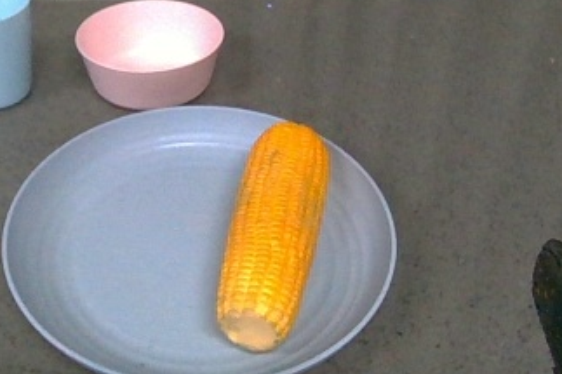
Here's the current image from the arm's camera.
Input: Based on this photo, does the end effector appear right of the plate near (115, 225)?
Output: yep
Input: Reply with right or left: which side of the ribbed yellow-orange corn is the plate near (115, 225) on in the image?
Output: left
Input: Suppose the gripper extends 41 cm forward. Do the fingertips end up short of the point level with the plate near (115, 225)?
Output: nope
